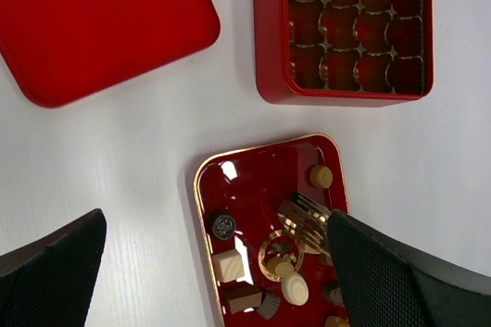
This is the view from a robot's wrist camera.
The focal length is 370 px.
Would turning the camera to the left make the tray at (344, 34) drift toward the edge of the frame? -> Yes.
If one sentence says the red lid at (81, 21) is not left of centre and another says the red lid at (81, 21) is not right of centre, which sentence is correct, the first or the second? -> The second.
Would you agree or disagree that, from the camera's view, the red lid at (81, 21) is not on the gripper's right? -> Agree.
